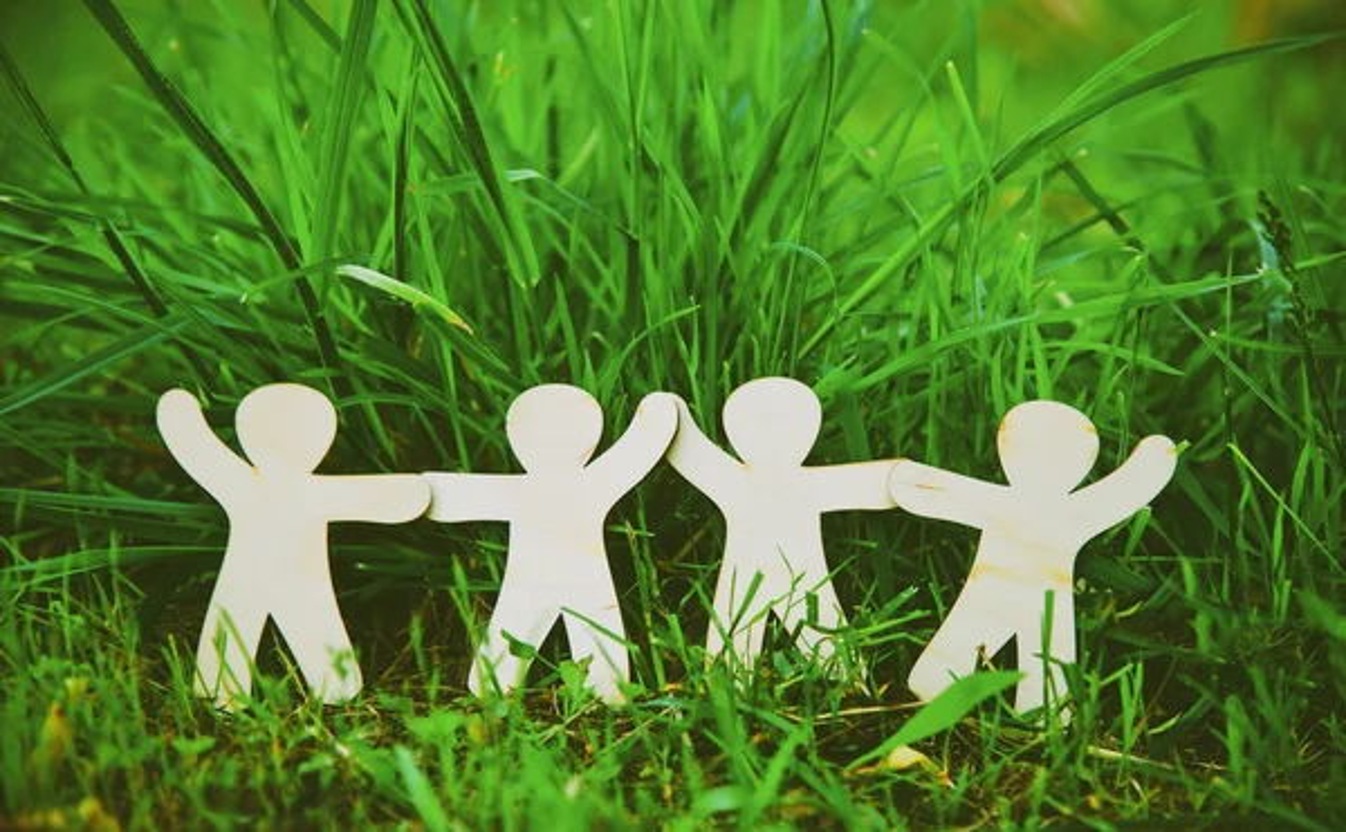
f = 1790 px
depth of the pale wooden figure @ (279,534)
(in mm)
561 millimetres
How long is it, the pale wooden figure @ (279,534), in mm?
98 millimetres
